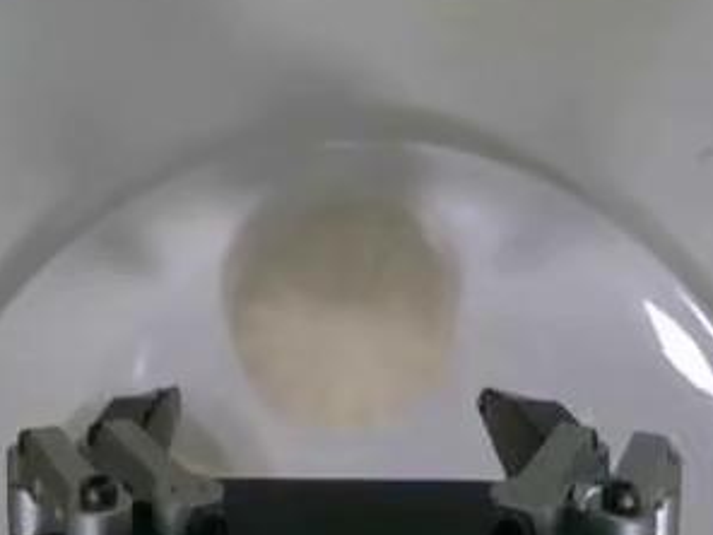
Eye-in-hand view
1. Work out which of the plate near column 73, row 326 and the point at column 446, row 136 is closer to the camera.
the plate near column 73, row 326
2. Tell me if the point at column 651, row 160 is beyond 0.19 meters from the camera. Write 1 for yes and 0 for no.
1
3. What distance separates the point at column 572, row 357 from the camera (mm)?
309 millimeters
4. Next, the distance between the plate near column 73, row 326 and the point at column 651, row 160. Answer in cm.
23.6 centimeters
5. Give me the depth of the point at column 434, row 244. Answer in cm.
30.3 centimeters
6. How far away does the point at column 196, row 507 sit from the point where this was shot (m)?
0.150 meters
